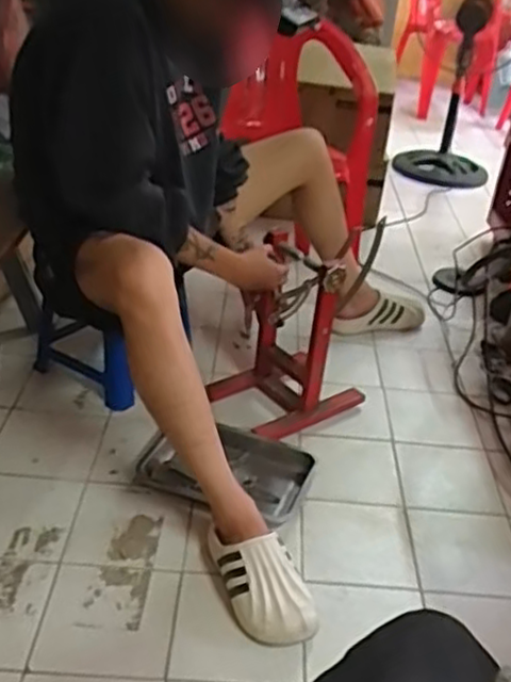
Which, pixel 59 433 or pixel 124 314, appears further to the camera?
pixel 59 433

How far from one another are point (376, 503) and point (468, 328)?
1.977 feet

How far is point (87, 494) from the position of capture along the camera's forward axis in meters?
1.346

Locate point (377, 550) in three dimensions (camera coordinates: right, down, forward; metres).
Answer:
(0.213, 0.366, 1.305)

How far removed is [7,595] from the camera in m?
1.155

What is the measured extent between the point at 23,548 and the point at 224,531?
327 mm

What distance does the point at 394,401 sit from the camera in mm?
1625

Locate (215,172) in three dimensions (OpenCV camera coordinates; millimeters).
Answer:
(-73, -311, 1401)

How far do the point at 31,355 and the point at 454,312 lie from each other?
1.006 meters

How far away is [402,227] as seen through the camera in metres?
2.404

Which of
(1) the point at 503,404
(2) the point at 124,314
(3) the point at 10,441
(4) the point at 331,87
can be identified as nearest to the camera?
(2) the point at 124,314

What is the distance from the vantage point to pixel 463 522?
4.439 feet

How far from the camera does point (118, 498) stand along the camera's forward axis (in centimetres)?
134.9

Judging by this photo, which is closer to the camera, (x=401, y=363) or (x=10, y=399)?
(x=10, y=399)

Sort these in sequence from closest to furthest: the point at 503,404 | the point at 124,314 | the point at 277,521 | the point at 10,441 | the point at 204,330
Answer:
the point at 124,314, the point at 277,521, the point at 10,441, the point at 503,404, the point at 204,330

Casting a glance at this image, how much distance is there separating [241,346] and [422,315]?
18.71 inches

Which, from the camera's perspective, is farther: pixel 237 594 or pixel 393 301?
pixel 393 301

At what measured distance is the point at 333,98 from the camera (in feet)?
6.999

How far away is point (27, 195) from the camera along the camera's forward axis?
4.227 ft

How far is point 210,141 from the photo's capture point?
1.396 m

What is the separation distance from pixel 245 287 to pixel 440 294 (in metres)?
0.792

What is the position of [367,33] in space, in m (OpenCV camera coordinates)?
(0.340, -0.928, 2.282)

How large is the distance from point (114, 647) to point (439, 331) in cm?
112.8
